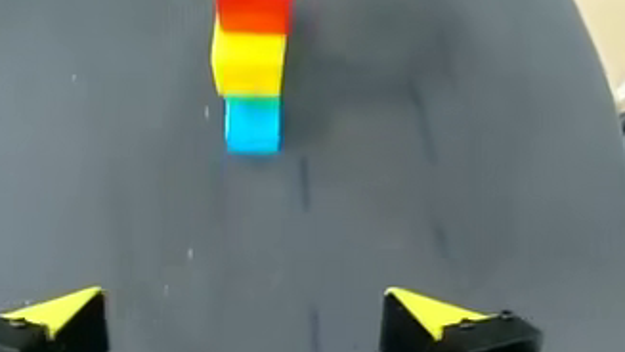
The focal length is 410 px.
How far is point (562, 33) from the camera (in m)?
0.28
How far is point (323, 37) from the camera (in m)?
0.28
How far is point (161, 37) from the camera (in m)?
0.28
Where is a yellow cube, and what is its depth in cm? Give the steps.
Position in the image: (249, 60)
Edge pixels: (212, 58), (281, 65)
Apparent size = √((281 − 212)² + (65 − 58)²) = 69 px
True size ≈ 3.0 cm
Depth = focal length × true size ÷ apparent size = 410 × 3.0 ÷ 69 = 17.8 cm
